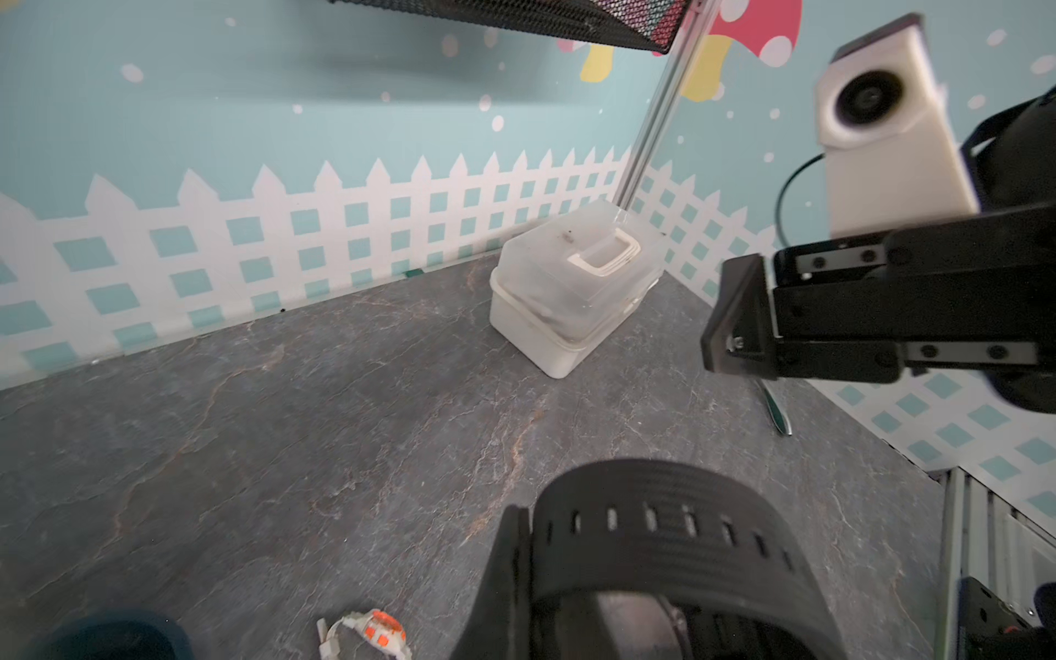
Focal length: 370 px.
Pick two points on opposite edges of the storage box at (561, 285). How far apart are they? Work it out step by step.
Physical span ≈ 26.9 cm
Edge pixels: (512, 342), (627, 212)
Span in pixels = sqrt((627 - 512)^2 + (342 - 212)^2) = 174 px
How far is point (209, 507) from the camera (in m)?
0.304
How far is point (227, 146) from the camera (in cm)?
35.8
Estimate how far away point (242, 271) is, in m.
0.435
